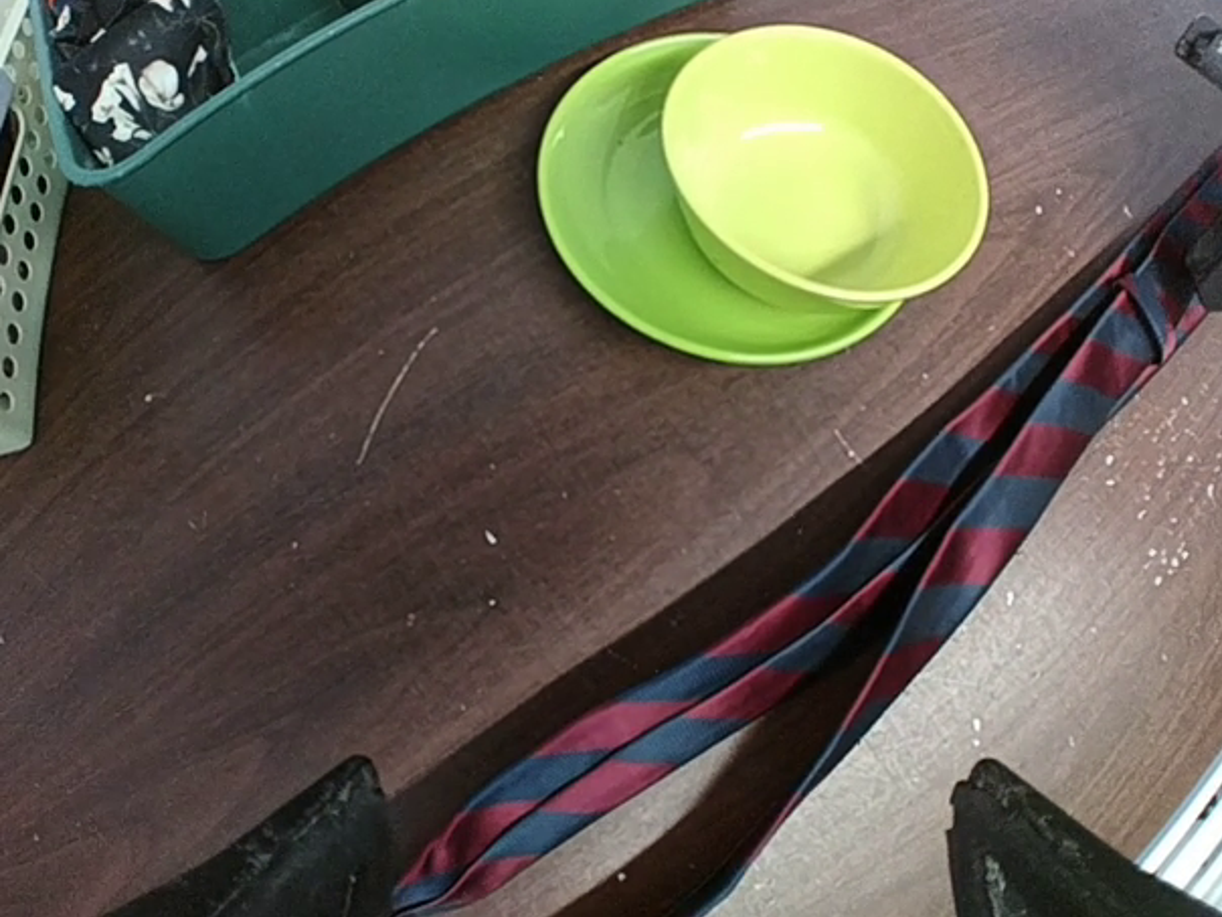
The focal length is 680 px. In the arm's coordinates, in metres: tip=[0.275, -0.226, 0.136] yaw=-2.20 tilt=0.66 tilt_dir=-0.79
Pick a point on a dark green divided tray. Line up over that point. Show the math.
Dark green divided tray: at (361, 45)
Where the gripper would land: (627, 702)
Error right in the picture ~ -0.094 m
Error up in the picture ~ 0.197 m
Picture right, in the arm's axes = (cos(yaw), sin(yaw)) = (cos(-2.20), sin(-2.20)) = (-0.589, -0.808)
Picture up, in the arm's axes = (-sin(yaw), cos(yaw)) = (0.808, -0.589)
Move = error right * picture right + error up * picture up = -0.094 * (-0.589, -0.808) + 0.197 * (0.808, -0.589) = (0.215, -0.040) m
Target = tip + move = (0.275, -0.226) + (0.215, -0.040) = (0.490, -0.266) m
Length of the move = sqrt(0.215**2 + (-0.040)**2) = 0.219 m
Lined up to begin with (within 0.02 m)? 0.219 >= 0.02, so no
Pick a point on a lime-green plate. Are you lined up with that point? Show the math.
Lime-green plate: at (609, 203)
Where the gripper would land: (627, 702)
Error right in the picture ~ -0.009 m
Error up in the picture ~ 0.176 m
Picture right, in the arm's axes = (cos(yaw), sin(yaw)) = (cos(-2.20), sin(-2.20)) = (-0.589, -0.808)
Picture up, in the arm's axes = (-sin(yaw), cos(yaw)) = (0.808, -0.589)
Move = error right * picture right + error up * picture up = -0.009 * (-0.589, -0.808) + 0.176 * (0.808, -0.589) = (0.148, -0.096) m
Target = tip + move = (0.275, -0.226) + (0.148, -0.096) = (0.423, -0.322) m
Length of the move = sqrt(0.148**2 + (-0.096)**2) = 0.176 m
Lined up (within 0.02 m)? 0.176 >= 0.02, so no
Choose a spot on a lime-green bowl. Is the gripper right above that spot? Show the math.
Lime-green bowl: at (824, 167)
Where the gripper would land: (627, 702)
Error right in the picture ~ 0.073 m
Error up in the picture ~ 0.197 m
Picture right, in the arm's axes = (cos(yaw), sin(yaw)) = (cos(-2.20), sin(-2.20)) = (-0.589, -0.808)
Picture up, in the arm's axes = (-sin(yaw), cos(yaw)) = (0.808, -0.589)
Move = error right * picture right + error up * picture up = 0.073 * (-0.589, -0.808) + 0.197 * (0.808, -0.589) = (0.116, -0.175) m
Target = tip + move = (0.275, -0.226) + (0.116, -0.175) = (0.391, -0.401) m
Length of the move = sqrt(0.116**2 + (-0.175)**2) = 0.210 m
Lined up (within 0.02 m)? 0.210 >= 0.02, so no
